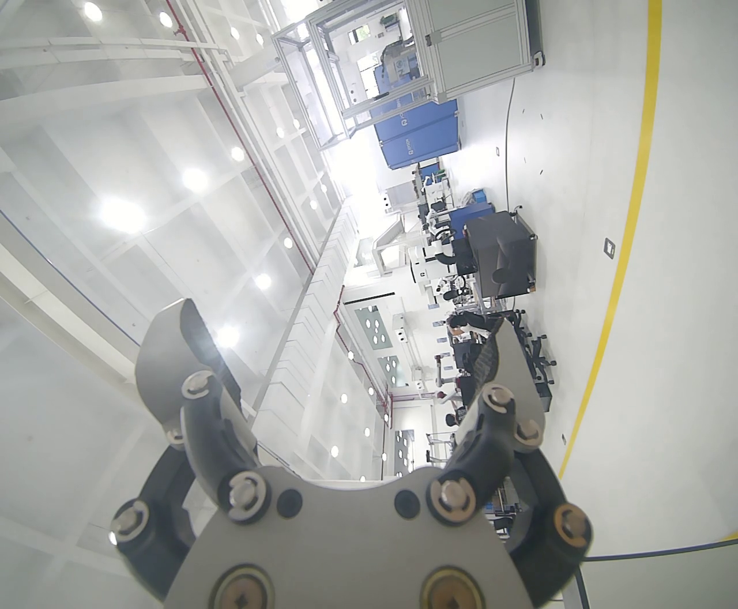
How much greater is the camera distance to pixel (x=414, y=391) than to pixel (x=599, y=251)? I'd say 6.40 m.
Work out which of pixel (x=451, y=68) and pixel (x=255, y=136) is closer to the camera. The nearer one is pixel (x=451, y=68).
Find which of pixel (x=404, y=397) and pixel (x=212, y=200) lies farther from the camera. Pixel (x=404, y=397) is further away.
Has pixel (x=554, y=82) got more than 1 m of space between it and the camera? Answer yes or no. yes
